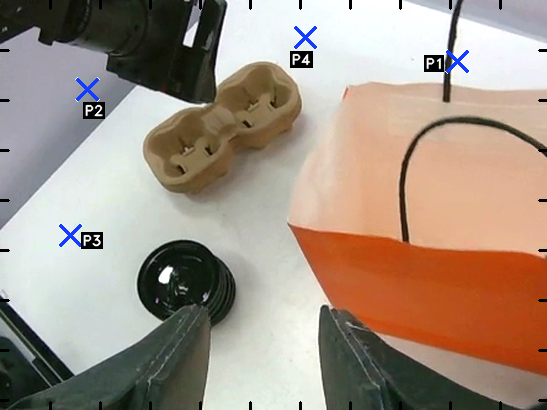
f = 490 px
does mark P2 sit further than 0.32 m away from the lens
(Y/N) Y
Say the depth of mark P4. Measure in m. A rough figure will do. About 0.75 m
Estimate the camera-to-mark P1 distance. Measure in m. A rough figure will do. About 0.66 m
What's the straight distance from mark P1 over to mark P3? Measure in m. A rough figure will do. About 0.58 m
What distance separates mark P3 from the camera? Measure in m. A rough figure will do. About 0.68 m
